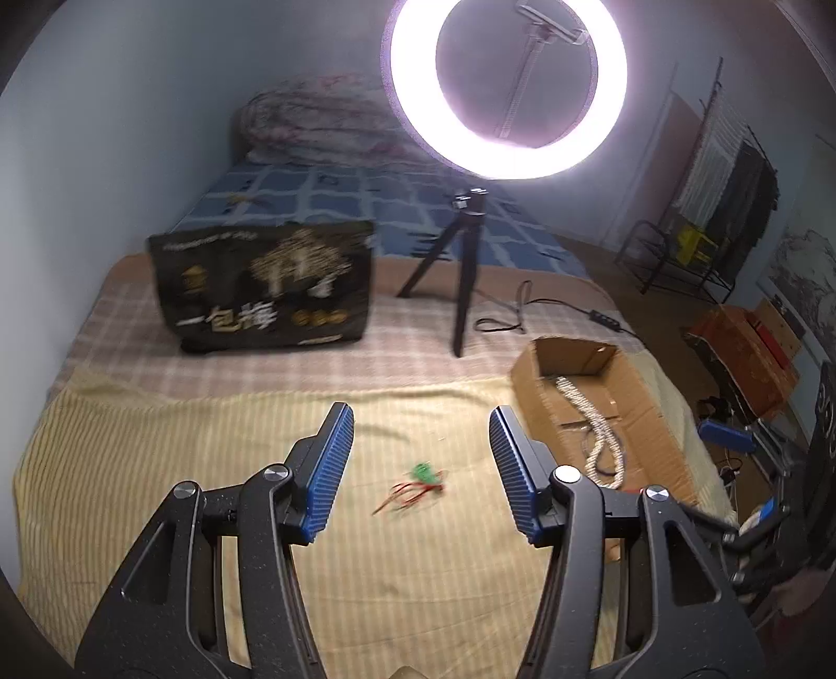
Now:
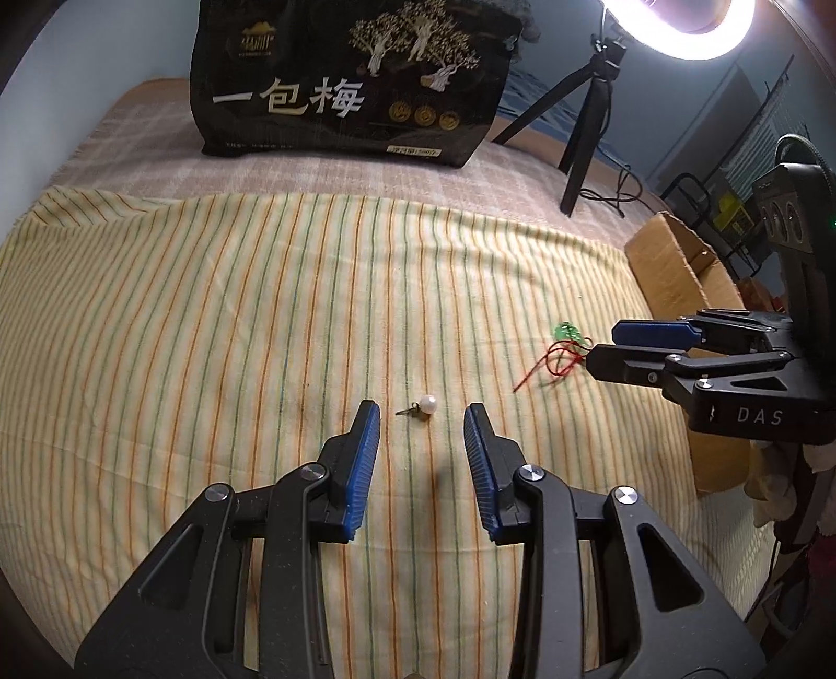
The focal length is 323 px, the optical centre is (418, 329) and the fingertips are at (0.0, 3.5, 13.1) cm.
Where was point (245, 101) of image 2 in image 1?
[198, 323]
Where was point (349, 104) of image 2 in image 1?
[267, 318]
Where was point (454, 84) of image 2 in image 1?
[335, 288]
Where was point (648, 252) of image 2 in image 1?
[522, 378]
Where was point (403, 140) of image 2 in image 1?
[310, 335]
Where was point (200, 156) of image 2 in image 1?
[180, 354]
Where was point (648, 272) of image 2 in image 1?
[524, 395]
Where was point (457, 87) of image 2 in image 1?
[337, 290]
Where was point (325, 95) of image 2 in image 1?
[249, 315]
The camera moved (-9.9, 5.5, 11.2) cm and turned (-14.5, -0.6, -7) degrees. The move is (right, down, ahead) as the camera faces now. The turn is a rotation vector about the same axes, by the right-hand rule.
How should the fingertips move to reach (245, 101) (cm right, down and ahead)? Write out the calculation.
Same point in image 1: (198, 323)
Lens distortion: too large to triangulate
Estimated depth ≈ 15.9 cm
Right of the camera ≈ -12.1 cm
Down from the camera ≈ -16.0 cm
From the fingertips = (right, down, depth) - fingertips = (-12.1, -16.0, 15.9) - (0.0, 3.5, 13.1) = (-12.1, -19.5, 2.8) cm
Is that point where the fingertips would close? no
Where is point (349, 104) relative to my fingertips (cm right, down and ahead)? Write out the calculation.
Same point in image 1: (267, 318)
Lens distortion: too large to triangulate
Estimated depth ≈ 18.9 cm
Right of the camera ≈ -5.0 cm
Down from the camera ≈ -16.4 cm
From the fingertips = (right, down, depth) - fingertips = (-5.0, -16.4, 18.9) - (0.0, 3.5, 13.1) = (-5.0, -19.9, 5.8) cm
Is that point where the fingertips would close? no
